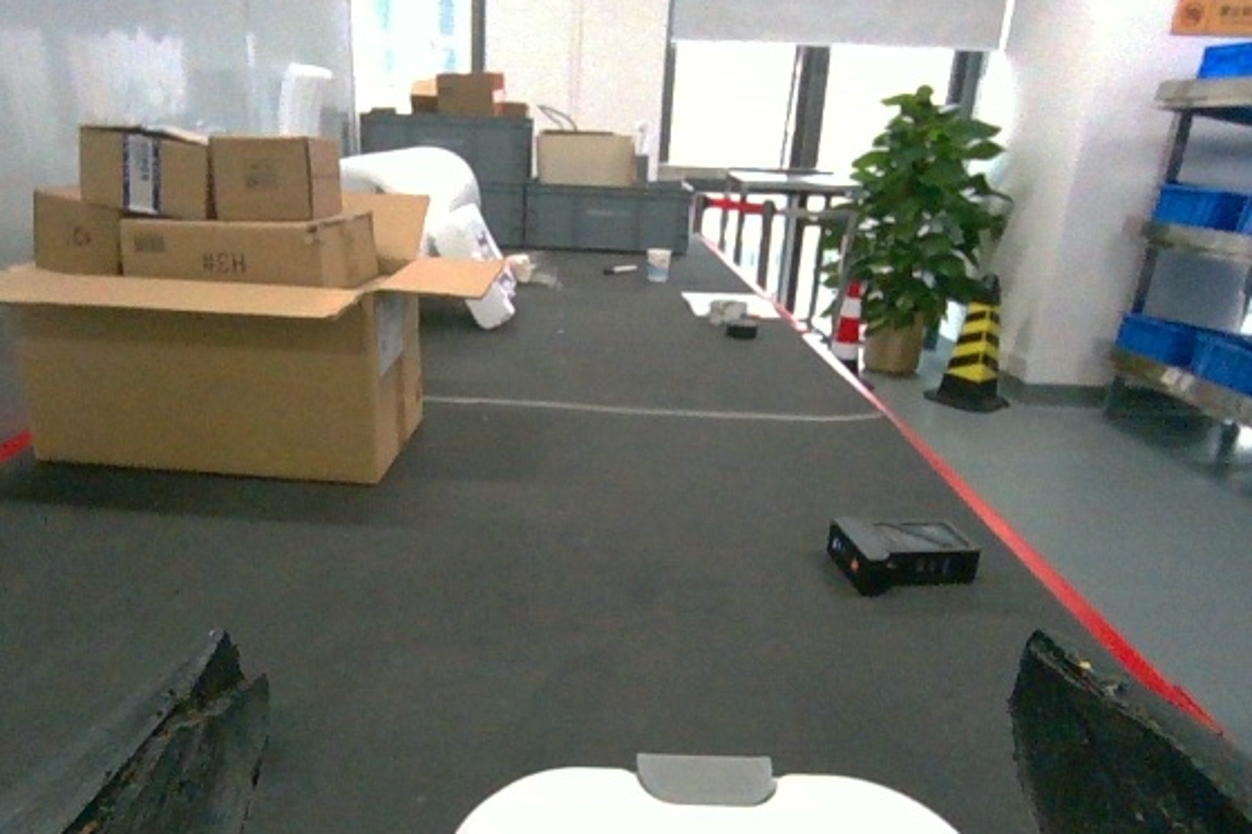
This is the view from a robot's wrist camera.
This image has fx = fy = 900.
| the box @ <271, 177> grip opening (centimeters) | 9.5 |
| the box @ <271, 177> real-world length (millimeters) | 148 |
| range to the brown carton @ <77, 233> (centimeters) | 109.9 |
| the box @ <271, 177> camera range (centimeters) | 106.7 |
